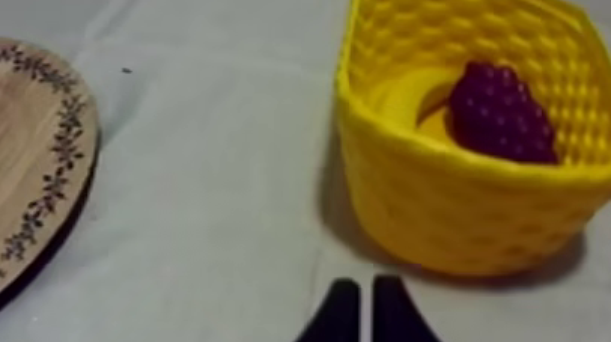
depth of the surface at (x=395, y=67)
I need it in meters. 0.445 meters
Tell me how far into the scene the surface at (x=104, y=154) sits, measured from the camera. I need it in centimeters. 38.3 centimeters
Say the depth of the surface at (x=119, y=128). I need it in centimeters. 40.2 centimeters
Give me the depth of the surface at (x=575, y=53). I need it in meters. 0.388 meters
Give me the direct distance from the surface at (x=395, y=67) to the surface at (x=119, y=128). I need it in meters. 0.212 meters
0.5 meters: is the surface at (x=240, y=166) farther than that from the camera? nope
